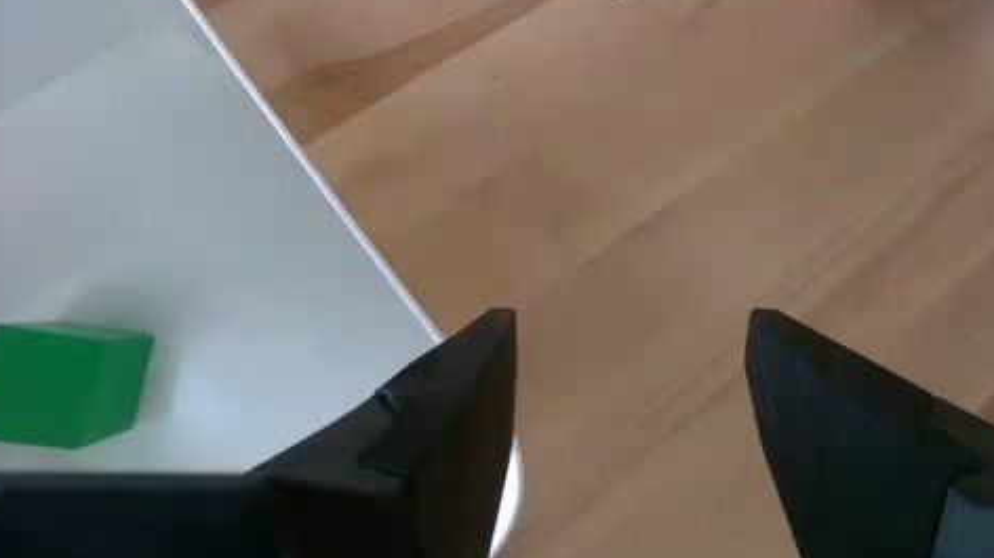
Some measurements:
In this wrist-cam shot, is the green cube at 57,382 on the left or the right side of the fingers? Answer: Left.
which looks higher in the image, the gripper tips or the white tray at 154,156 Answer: The white tray at 154,156.
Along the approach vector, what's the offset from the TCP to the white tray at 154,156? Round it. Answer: 12 centimeters.
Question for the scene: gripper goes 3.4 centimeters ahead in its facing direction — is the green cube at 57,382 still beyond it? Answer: Yep.
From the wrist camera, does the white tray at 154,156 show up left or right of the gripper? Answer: Left.
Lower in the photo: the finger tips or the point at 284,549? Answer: The point at 284,549.
